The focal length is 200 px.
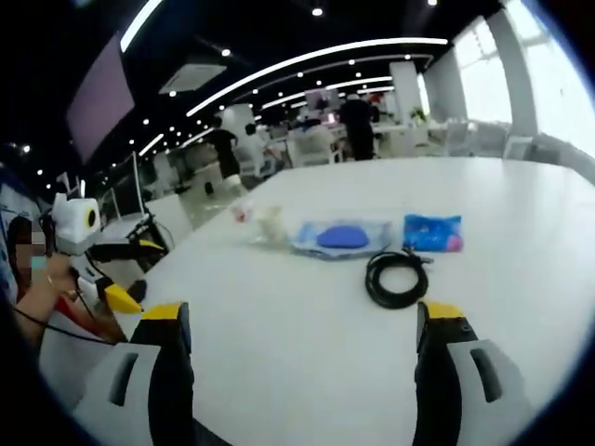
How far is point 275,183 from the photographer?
1.023m

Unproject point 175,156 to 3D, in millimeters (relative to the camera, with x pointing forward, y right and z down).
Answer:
(4447, -3494, -1730)

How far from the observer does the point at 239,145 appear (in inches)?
110.92

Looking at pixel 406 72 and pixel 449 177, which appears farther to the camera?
pixel 406 72

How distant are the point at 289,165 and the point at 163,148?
143.69 inches

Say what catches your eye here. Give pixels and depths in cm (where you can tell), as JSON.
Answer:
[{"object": "cup", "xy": [271, 224], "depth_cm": 42.8}, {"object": "coiled black cable", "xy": [397, 278]}, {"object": "small blue wrapped pack", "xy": [433, 232], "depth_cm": 32.2}, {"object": "flat packet", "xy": [341, 238], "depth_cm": 40.8}]

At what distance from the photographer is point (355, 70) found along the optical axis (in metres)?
4.322

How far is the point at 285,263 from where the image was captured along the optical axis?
39.9cm

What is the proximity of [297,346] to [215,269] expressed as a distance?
0.955 ft

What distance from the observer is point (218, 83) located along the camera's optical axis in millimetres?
3390

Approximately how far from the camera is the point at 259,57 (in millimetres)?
2954

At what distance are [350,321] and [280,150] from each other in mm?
3784

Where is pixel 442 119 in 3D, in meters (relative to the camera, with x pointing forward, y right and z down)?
(3.592, 3.560, -2.535)

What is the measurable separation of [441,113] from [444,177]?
16.107 feet

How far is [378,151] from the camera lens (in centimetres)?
285.7

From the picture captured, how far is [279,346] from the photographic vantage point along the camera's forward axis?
0.750ft

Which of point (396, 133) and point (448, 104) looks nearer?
point (396, 133)
